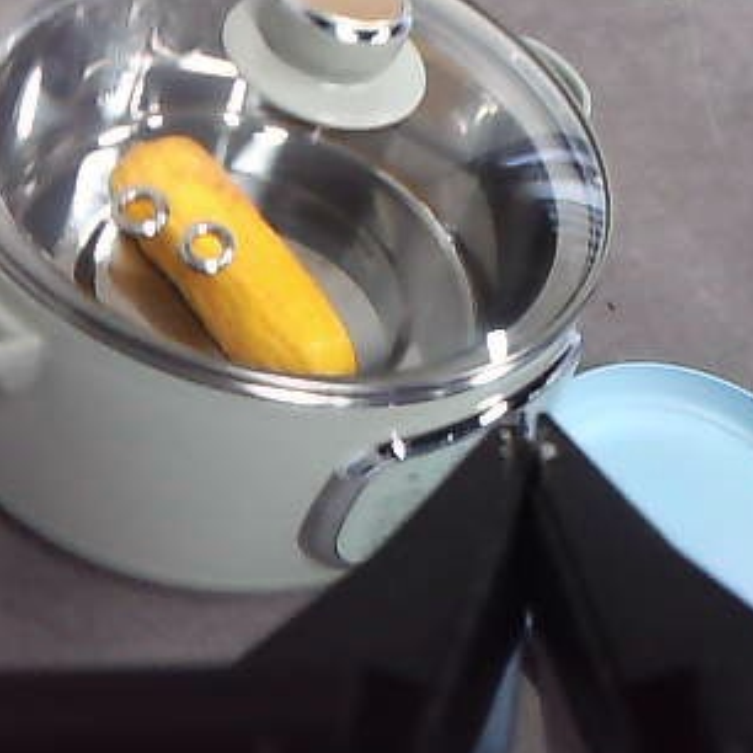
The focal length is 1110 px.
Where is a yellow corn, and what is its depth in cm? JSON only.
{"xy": [264, 308], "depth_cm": 39.4}
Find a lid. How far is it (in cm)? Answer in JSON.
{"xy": [412, 148], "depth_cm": 49.4}
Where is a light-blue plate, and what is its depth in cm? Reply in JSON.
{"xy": [744, 493], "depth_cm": 53.3}
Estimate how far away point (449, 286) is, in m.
0.49
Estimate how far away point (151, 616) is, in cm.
40.4
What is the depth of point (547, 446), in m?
0.12
